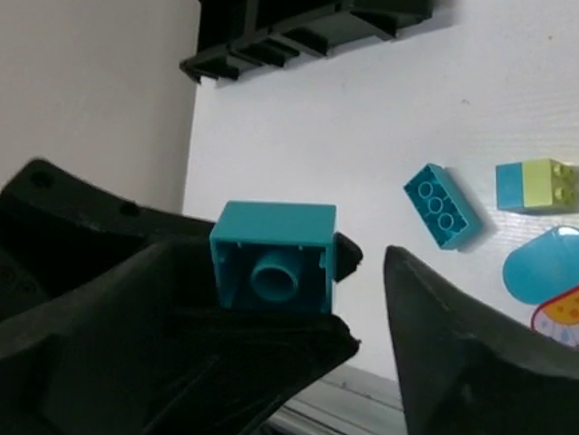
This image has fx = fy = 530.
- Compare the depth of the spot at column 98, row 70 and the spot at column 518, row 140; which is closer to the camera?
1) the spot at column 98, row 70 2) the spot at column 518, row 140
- 2
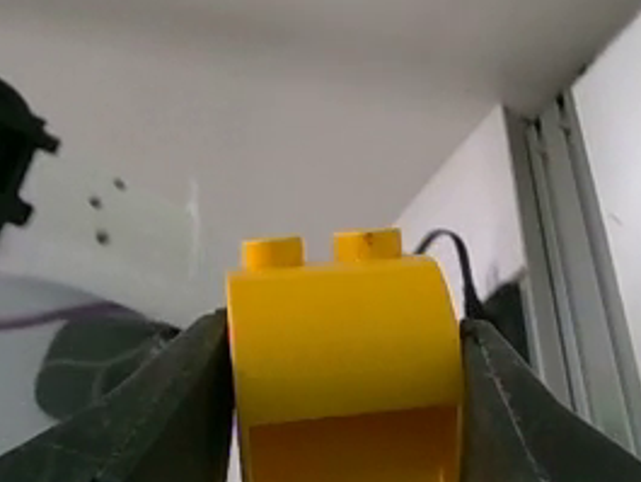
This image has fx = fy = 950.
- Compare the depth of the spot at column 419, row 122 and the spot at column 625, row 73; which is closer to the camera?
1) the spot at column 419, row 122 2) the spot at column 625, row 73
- 2
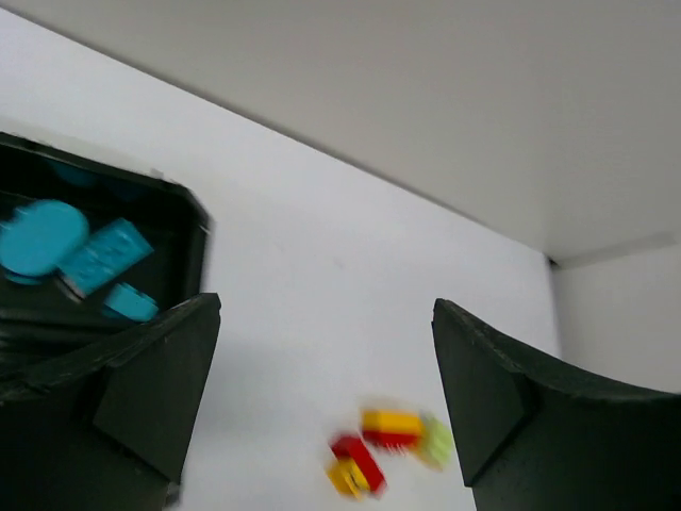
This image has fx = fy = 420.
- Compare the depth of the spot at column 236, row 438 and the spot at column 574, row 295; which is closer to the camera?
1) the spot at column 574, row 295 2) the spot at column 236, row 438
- 2
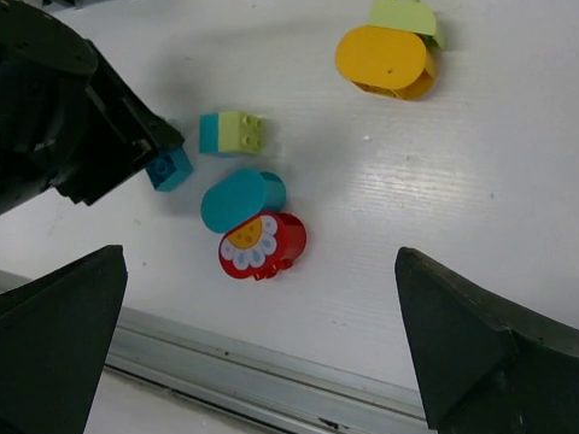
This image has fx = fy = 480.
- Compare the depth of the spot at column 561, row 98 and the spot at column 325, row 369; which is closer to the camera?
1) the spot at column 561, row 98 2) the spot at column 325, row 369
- 1
